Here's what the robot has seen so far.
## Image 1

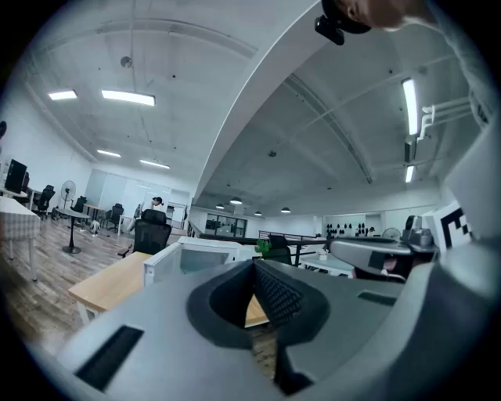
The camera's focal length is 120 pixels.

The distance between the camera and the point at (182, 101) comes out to one thousand seven hundred eighty-nine millimetres.
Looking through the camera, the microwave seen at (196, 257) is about seven hundred eighty-one millimetres away.
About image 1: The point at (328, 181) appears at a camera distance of three thousand five hundred ninety-seven millimetres.
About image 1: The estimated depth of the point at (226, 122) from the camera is one thousand seventy-six millimetres.
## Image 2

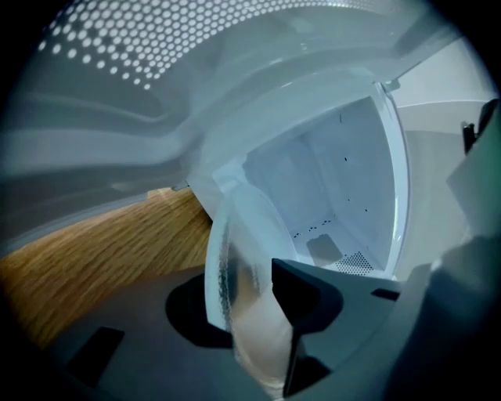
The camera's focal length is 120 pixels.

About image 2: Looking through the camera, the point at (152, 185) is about sixty-three millimetres away.
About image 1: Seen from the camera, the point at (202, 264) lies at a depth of seven hundred ninety-three millimetres.
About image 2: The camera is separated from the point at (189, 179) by one hundred one millimetres.
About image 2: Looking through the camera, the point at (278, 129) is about eighty-five millimetres away.
